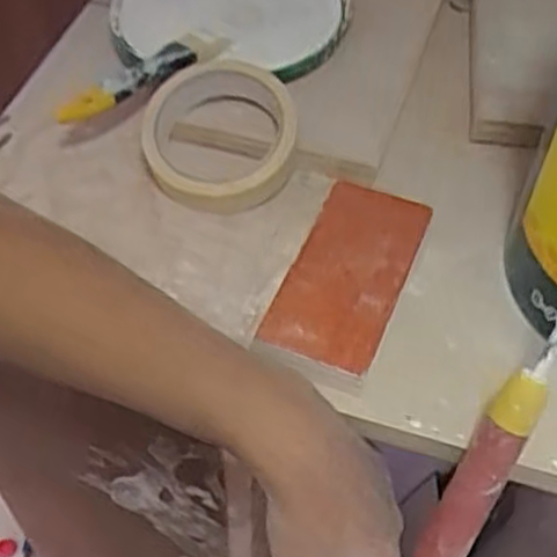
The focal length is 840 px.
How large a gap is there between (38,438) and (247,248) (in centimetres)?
21.9

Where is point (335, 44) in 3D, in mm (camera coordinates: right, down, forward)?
(37, -153, 558)

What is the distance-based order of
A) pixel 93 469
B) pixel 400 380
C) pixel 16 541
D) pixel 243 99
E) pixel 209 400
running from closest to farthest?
pixel 209 400
pixel 400 380
pixel 243 99
pixel 93 469
pixel 16 541

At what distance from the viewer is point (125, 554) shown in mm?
720

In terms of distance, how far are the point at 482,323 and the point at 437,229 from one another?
0.229 ft

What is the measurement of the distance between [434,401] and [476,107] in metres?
0.204

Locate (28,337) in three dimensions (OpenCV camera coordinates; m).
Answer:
(-0.128, 0.030, 0.425)

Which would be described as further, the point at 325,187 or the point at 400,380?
the point at 325,187

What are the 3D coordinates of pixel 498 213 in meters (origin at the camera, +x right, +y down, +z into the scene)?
(0.138, -0.040, 0.530)

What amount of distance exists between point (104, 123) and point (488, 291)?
0.871ft

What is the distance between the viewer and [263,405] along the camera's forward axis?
0.404 metres

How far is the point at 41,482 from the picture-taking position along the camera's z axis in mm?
652

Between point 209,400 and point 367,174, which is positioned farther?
point 367,174

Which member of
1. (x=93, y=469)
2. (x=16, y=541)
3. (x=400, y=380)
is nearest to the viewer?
(x=400, y=380)

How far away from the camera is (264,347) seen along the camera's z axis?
17.69 inches

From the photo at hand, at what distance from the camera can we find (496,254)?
0.510 m

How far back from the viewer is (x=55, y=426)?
0.563 metres

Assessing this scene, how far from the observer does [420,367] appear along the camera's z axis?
46.8 centimetres

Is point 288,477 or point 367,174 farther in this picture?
point 367,174

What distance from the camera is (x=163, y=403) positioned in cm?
41.6

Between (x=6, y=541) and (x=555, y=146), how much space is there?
4.516 feet

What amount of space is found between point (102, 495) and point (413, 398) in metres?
0.293

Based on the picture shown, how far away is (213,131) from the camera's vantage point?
20.99 inches
